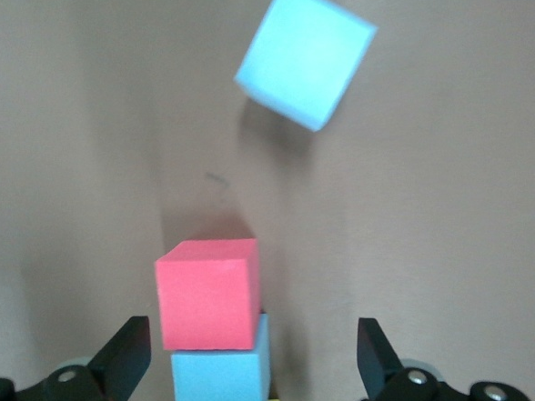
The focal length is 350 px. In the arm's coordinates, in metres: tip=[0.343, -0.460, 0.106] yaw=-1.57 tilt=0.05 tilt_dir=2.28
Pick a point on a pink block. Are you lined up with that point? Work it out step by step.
Pink block: pixel (206, 278)
Where the gripper would land: (269, 264)
Error right in the picture ≈ -0.034 m
Error up in the picture ≈ 0.010 m (measured parallel to the ground, though from here the point appears below the landing spot)
Picture right, in the arm's axes = (cos(yaw), sin(yaw)) = (cos(-1.57), sin(-1.57)) = (0.001, -1.000)
Picture up, in the arm's axes = (-sin(yaw), cos(yaw)) = (1.000, 0.001)
Move = error right · picture right + error up · picture up = -0.034 · (0.001, -1.000) + 0.010 · (1.000, 0.001) = (0.010, 0.034) m
Goal = tip + move = (0.343, -0.460) + (0.010, 0.034) = (0.353, -0.426) m
Length of the move = √(0.010² + 0.034²) = 0.035 m
Lined up (within 0.02 m)? 0.035 ≥ 0.02, so no
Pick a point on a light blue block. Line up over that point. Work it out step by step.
Light blue block: pixel (223, 385)
Where the gripper would land: (269, 264)
Error right in the picture ≈ -0.027 m
Error up in the picture ≈ -0.064 m
Picture right, in the arm's axes = (cos(yaw), sin(yaw)) = (cos(-1.57), sin(-1.57)) = (0.001, -1.000)
Picture up, in the arm's axes = (-sin(yaw), cos(yaw)) = (1.000, 0.001)
Move = error right · picture right + error up · picture up = -0.027 · (0.001, -1.000) + (-0.064) · (1.000, 0.001) = (-0.064, 0.027) m
Goal = tip + move = (0.343, -0.460) + (-0.064, 0.027) = (0.279, -0.433) m
Length of the move = √((-0.064)² + 0.027²) = 0.069 m
Lined up before moving (within 0.02 m)? 0.069 ≥ 0.02, so no
